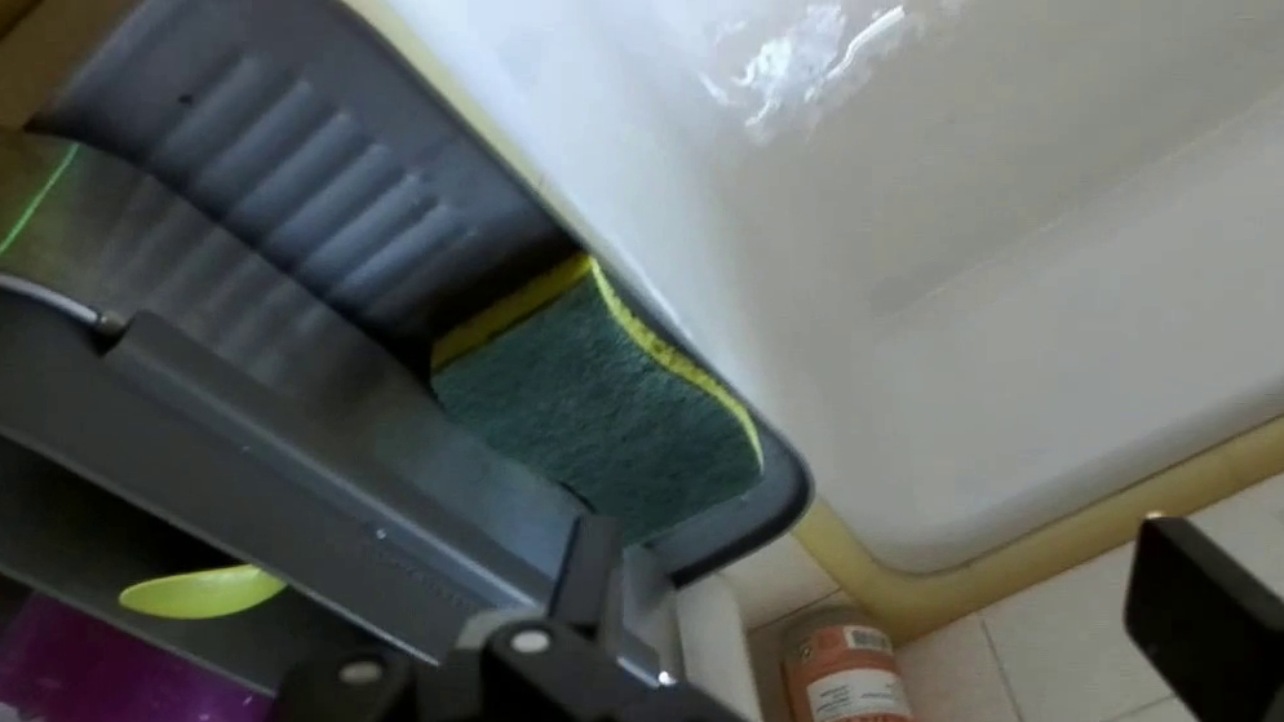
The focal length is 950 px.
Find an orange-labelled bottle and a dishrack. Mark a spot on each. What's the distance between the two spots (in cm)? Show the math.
Orange-labelled bottle: pixel (855, 690), depth ~ 53.0 cm
Dishrack: pixel (246, 469), depth ~ 25.1 cm
Offset in the image plane ~ 24.6 cm
Depth offset = 53.0 - 25.1 = 27.9 cm
Straight-line distance = sqrt(offset in the image plane**2 + depth offset**2) = sqrt(24.6**2 + 27.9**2) = 37.2 cm
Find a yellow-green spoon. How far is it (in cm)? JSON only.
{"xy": [200, 590], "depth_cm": 25.0}
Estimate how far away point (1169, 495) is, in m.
0.568
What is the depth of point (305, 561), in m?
0.255
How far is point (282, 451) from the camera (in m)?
0.259
